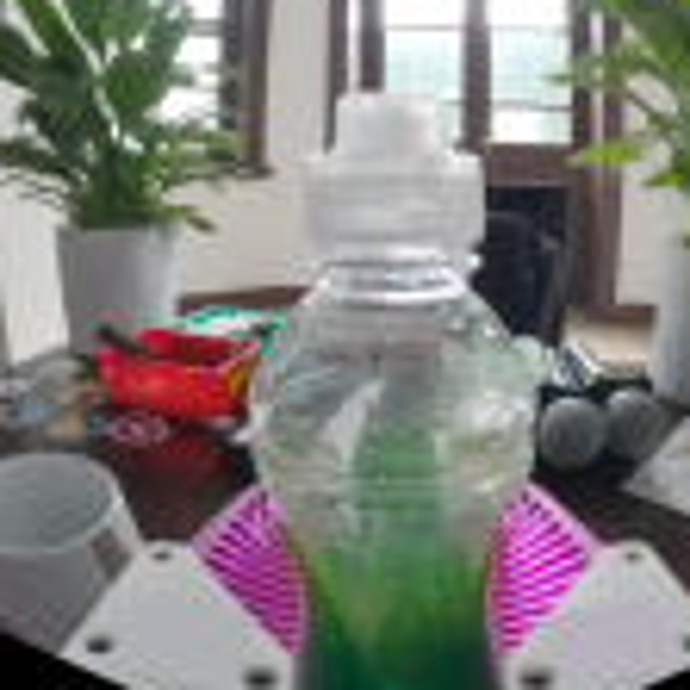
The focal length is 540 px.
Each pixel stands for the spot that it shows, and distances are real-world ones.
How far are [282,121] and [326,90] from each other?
0.351 metres

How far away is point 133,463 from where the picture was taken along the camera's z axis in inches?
16.02

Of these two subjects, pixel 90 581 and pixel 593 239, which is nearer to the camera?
pixel 90 581

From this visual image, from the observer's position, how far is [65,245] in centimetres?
57.1

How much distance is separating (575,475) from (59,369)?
54.6cm

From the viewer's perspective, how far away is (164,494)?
0.371 metres

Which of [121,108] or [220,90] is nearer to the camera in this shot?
[121,108]

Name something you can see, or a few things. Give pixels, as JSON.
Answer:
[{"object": "bottle", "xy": [394, 400]}]

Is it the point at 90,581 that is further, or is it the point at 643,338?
the point at 643,338

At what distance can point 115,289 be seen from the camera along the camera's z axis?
22.98 inches

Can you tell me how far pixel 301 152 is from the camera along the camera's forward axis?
3.333 metres

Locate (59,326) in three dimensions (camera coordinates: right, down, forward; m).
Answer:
(-0.807, -0.022, 1.382)

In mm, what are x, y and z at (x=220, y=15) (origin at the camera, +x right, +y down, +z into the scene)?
(-884, -2149, 3080)

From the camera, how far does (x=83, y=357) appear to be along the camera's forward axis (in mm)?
621

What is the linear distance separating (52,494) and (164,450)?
19.6cm

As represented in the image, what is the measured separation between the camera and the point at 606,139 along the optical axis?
286.2cm

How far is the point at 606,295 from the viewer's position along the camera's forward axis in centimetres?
310.7

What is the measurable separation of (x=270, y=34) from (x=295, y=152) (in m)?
0.819
